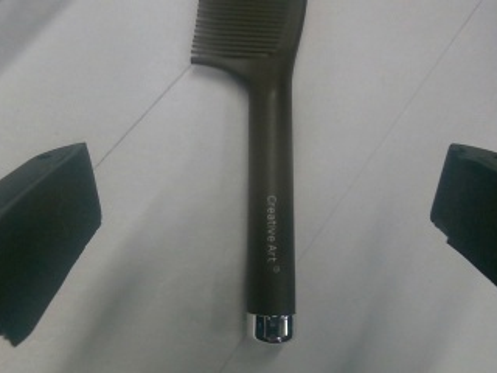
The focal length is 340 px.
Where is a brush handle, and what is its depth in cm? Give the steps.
Location: (269, 297)
Edges: (271, 84), (271, 314)
Span in the image = 314 − 84 = 230 px
Actual span ≈ 9.3 cm
Distance = focal length × actual span ÷ span in the image = 340 × 9.3 ÷ 230 = 13.7 cm
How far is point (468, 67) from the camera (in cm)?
17.7
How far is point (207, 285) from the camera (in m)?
0.140
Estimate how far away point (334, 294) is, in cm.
14.8
